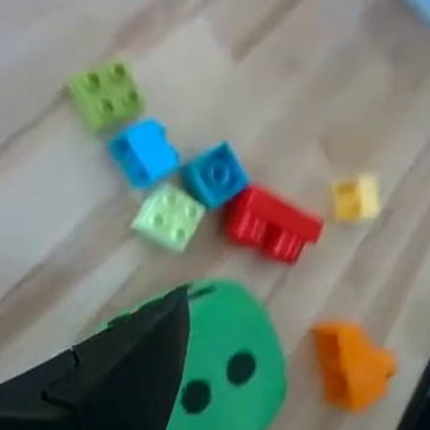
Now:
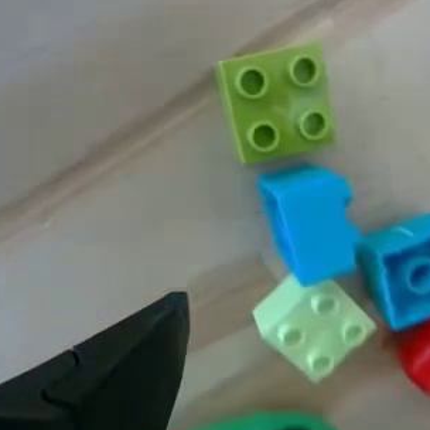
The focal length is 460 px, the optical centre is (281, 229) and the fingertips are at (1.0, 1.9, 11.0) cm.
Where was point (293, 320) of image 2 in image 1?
[156, 209]
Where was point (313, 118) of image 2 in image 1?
[131, 92]
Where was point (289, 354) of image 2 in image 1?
[159, 233]
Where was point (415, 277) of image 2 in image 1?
[216, 174]
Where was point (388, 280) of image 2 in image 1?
[202, 178]
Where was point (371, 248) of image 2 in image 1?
[187, 163]
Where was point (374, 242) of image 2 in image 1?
[188, 161]
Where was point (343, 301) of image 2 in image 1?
[180, 195]
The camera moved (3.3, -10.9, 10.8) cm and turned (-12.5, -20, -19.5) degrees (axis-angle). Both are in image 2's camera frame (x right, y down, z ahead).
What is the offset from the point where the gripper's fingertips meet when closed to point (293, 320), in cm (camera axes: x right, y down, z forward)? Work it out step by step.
Match in image 1: (156, 209)
Lens distortion: small
With the camera's turn undone = (156, 209) rotated by (12.5, 20, 19.5) degrees = (347, 95)
Parallax in y = 95 - 320 = -225 px
Pixels from centre = 95 - 229 = -134 px
Depth = (focal length * move down - pixels from centre * move ahead) / parallax = (460 * (-10.9) - (-134) * 10.8) / (-225) = (-5014 - (-1447.2)) / (-225) = -3566.8 / (-225) = 15.9 cm
Right of the camera = (x - centre x) * depth / focal length = (293 - 281) * 15.9 / 460 = 0.4 cm
Down from the camera = (y - centre y) * depth / focal length = (320 - 229) * 15.9 / 460 = 3.1 cm
Offset = (right, down, depth) - fingertips = (0.4, 3.1, 15.9) - (1.0, 1.9, 11.0) = (-0.6, 1.2, 4.9) cm
Between the fingers? no
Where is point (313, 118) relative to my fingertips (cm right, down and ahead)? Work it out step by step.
Match in image 1: (131, 92)
Lens distortion: small
With the camera's turn undone = (131, 92) rotated by (12.5, 20, 19.5) degrees = (363, -38)
Parallax in y = -38 - 118 = -156 px
Pixels from centre = -38 - 229 = -267 px
Depth = (focal length * move down - pixels from centre * move ahead) / parallax = (460 * (-10.9) - (-267) * 10.8) / (-156) = (-5014 - (-2883.6)) / (-156) = -2130.4 / (-156) = 13.7 cm
Right of the camera = (x - centre x) * depth / focal length = (313 - 281) * 13.7 / 460 = 1.0 cm
Down from the camera = (y - centre y) * depth / focal length = (118 - 229) * 13.7 / 460 = -3.3 cm
Offset = (right, down, depth) - fingertips = (1.0, -3.3, 13.7) - (1.0, 1.9, 11.0) = (0.0, -5.2, 2.7) cm
Between the fingers? no
